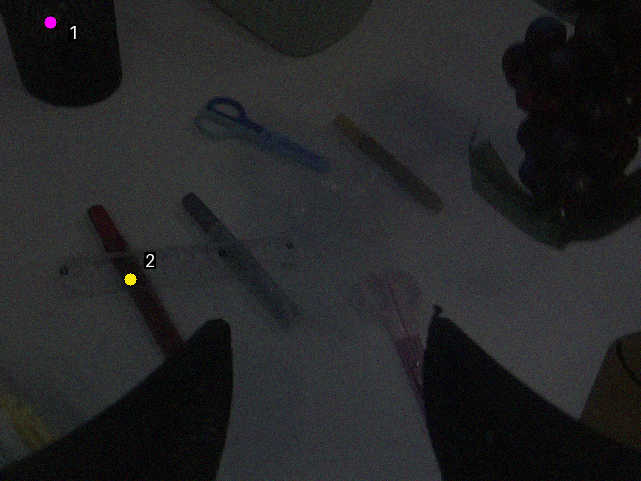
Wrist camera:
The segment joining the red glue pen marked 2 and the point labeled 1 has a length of 190 mm.
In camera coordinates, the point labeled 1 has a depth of 349 mm.
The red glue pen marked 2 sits 333 mm from the camera.
